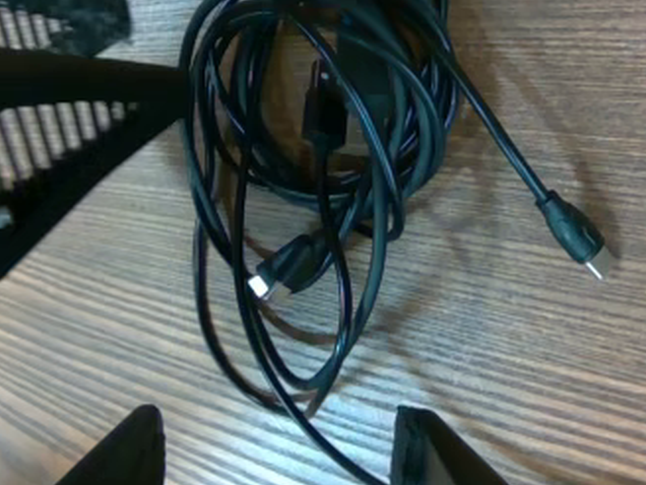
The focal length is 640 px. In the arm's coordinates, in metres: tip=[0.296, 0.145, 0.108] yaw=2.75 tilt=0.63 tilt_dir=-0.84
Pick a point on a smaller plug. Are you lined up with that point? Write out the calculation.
Smaller plug: at (572, 225)
Spot straight below the gripper: (505, 261)
Gap right in the image ≈ 0.020 m
Gap up in the image ≈ 0.016 m
Image right, in the arm's axes = (cos(yaw), sin(yaw)) = (cos(2.75), sin(2.75)) = (-0.924, 0.382)
Image up, in the arm's axes = (-sin(yaw), cos(yaw)) = (-0.382, -0.924)
Move = gap right × image right + gap up × image up = 0.020 × (-0.924, 0.382) + 0.016 × (-0.382, -0.924) = (-0.025, -0.007) m
New position = tip + move = (0.296, 0.145) + (-0.025, -0.007) = (0.271, 0.138) m
Length of the move = √((-0.025)² + (-0.007)²) = 0.026 m
Lined up (within 0.02 m)? 0.026 ≥ 0.02, so no
